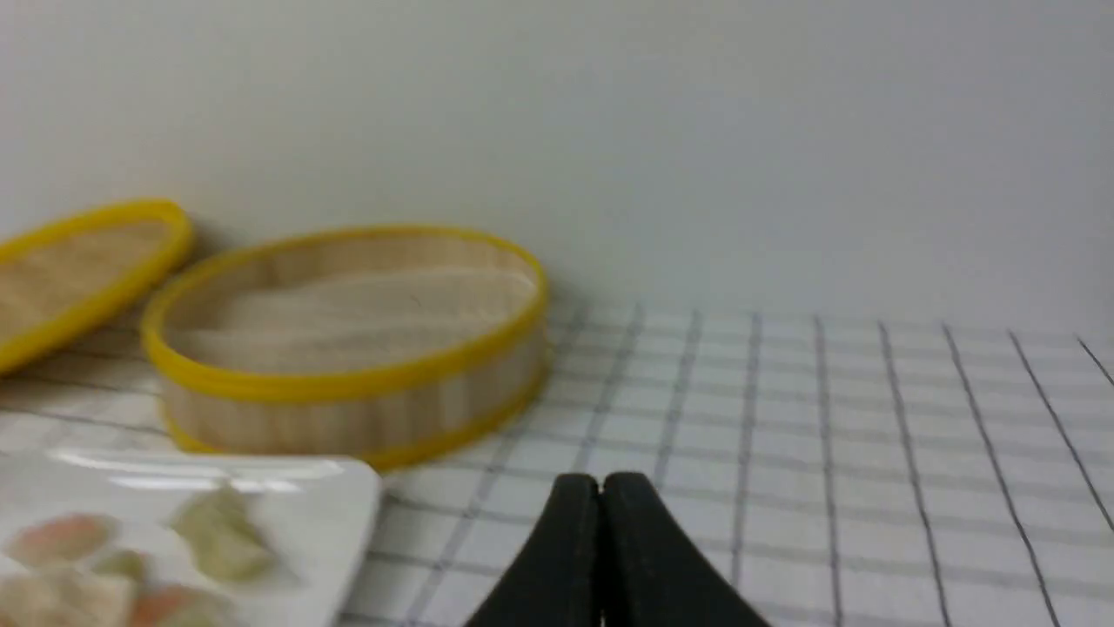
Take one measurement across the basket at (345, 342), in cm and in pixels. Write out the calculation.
Real size ≈ 24.3 cm
Opposite edges: (145, 347), (546, 347)
Size in pixels = 546 - 145 = 401 px
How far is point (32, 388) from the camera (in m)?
0.587
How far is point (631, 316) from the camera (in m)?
0.635
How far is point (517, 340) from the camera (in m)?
0.484
